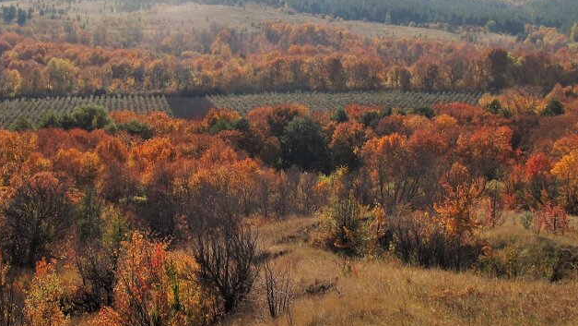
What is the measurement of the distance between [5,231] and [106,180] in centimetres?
2375

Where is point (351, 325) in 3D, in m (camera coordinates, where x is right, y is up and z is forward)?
(1.72, -4.67, 16.76)

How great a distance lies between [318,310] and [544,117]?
7067 centimetres

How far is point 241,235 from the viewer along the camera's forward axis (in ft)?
69.3

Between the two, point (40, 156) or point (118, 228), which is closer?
point (118, 228)

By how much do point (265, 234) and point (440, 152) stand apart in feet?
124

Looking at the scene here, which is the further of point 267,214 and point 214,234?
point 267,214

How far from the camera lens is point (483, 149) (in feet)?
225

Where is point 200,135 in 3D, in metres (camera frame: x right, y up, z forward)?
(-12.23, 3.76, 75.30)

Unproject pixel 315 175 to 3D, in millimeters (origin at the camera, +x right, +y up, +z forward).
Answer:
(2847, -1477, 66127)

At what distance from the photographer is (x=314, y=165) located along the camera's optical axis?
76180 mm

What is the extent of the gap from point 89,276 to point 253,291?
867cm

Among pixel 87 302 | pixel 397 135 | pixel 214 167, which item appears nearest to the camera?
pixel 87 302

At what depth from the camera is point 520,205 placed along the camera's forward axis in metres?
47.6

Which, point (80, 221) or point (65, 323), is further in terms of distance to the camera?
point (80, 221)

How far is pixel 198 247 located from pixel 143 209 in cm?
3256

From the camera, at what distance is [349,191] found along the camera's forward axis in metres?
38.6

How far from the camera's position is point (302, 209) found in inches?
1999

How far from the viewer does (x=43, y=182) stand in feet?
122

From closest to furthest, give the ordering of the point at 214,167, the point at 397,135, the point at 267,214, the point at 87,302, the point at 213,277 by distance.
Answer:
the point at 213,277 → the point at 87,302 → the point at 267,214 → the point at 214,167 → the point at 397,135

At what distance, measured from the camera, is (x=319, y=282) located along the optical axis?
22.3 m

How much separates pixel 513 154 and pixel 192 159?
38687 mm

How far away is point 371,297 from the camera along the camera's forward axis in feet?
62.8
